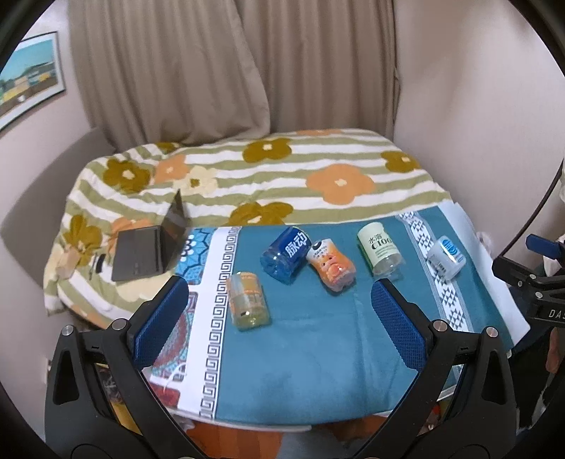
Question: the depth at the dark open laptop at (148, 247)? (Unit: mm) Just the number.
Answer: 733

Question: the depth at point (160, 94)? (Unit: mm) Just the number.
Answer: 1113

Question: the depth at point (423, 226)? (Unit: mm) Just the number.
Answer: 450

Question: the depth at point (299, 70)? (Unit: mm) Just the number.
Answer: 1164

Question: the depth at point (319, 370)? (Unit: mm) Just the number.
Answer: 265

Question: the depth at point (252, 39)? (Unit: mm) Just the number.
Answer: 935

